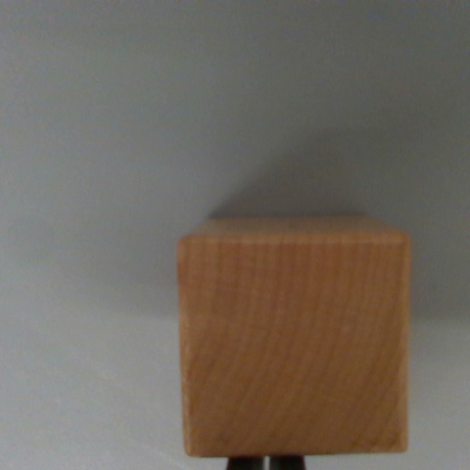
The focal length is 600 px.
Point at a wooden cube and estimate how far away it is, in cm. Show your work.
Position in the image: (294, 303)
Opposite edges: (180, 338), (407, 334)
Size in the image = √((407 - 180)² + (338 - 334)²) = 227 px
Physical size ≈ 4.2 cm
Depth = focal length · physical size / size in the image = 600 · 4.2 / 227 = 11.1 cm
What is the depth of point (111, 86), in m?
0.150
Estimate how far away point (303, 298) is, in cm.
11.0
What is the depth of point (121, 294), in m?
0.156
